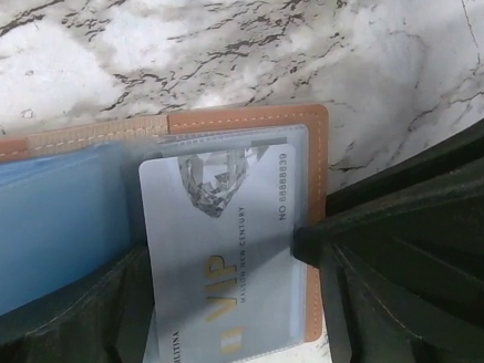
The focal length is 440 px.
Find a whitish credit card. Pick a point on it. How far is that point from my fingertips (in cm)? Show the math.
Where the fingertips would meet: pixel (237, 254), depth: about 14.9 cm
Whitish credit card: pixel (220, 207), depth: about 14.6 cm
Ahead = object depth - fingertip depth = 14.6 - 14.9 = -0.3 cm
Right of the fingertips: about -0.6 cm
Down from the fingertips: about -1.6 cm
Distance = sqrt(ahead^2 + right^2 + down^2) = sqrt((-0.3)^2 + (-0.6)^2 + (-1.6)^2) = 1.7 cm
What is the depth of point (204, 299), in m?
0.157
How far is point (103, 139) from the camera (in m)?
0.135
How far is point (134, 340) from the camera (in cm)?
12.7
